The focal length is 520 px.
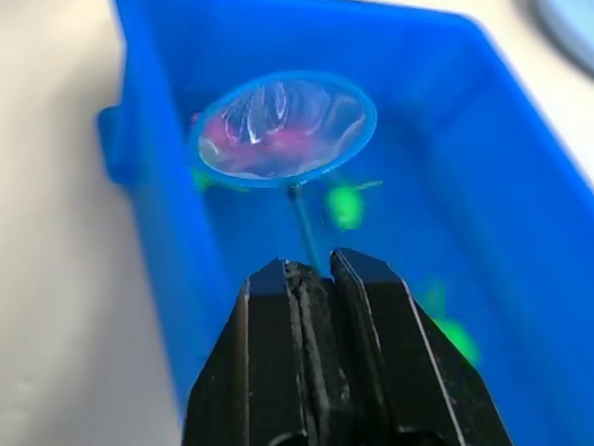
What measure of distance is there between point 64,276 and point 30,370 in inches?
1.73

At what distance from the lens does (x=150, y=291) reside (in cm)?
22.8

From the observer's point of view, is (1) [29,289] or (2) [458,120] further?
(2) [458,120]

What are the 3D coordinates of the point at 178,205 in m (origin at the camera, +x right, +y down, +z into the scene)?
(-0.040, -0.006, 0.172)

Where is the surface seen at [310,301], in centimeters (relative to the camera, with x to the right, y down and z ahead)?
(0.2, 1.1, 7.4)

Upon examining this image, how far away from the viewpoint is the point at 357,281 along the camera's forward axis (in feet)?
0.243

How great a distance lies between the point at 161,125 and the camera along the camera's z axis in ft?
0.617

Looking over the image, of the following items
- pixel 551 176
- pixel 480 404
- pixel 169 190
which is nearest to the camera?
pixel 480 404

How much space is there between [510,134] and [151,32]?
0.614 ft

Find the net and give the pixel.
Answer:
(285, 130)

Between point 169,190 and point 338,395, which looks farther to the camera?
point 169,190

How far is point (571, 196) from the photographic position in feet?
0.818

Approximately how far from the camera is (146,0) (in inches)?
8.38

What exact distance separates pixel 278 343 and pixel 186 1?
198mm

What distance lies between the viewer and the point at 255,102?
211 mm

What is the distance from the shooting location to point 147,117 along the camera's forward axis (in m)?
0.195

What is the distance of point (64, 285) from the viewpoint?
0.218 m

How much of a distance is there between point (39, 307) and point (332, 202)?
14.5 cm
